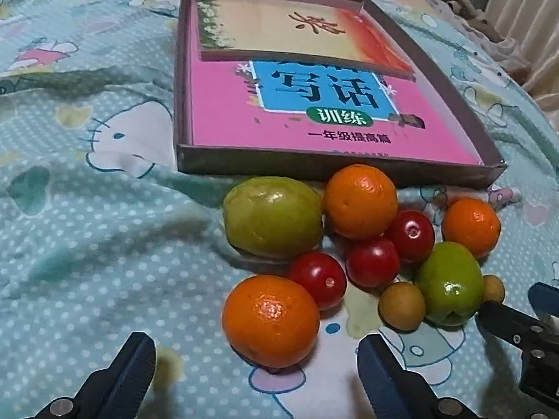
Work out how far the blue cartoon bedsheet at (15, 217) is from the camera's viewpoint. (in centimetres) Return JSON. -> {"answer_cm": 14.1}
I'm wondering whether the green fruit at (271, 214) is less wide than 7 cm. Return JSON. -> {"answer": true}
